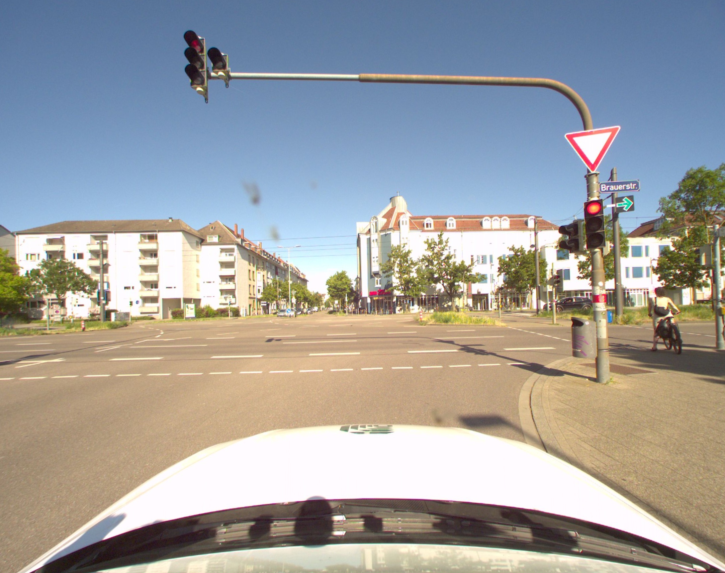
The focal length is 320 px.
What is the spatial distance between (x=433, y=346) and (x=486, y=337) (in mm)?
3499

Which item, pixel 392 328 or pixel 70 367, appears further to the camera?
pixel 392 328

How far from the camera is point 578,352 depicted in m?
5.60

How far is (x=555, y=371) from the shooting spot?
6565 millimetres

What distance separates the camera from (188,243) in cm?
5734

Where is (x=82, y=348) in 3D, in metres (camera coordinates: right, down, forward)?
(-11.54, 2.53, 13.18)

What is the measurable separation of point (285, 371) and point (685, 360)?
8.98 metres

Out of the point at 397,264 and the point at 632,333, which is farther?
the point at 397,264

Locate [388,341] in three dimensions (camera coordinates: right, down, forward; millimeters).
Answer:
(998, 2115, 12430)

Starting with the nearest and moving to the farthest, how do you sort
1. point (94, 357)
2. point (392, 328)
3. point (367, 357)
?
point (367, 357) < point (94, 357) < point (392, 328)

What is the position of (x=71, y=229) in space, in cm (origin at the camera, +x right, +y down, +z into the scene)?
(-4995, -962, 5591)

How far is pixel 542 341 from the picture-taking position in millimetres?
11253

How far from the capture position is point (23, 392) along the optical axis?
19.4ft

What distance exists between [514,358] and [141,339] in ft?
56.2

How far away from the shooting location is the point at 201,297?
61.2 metres

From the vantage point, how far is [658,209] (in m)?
18.5

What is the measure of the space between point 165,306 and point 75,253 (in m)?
16.5

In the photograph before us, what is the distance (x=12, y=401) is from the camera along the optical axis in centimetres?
530

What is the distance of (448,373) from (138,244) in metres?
62.0

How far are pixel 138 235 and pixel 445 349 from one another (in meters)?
61.2

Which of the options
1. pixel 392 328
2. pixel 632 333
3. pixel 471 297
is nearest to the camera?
pixel 632 333

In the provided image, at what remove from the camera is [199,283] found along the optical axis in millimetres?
60670
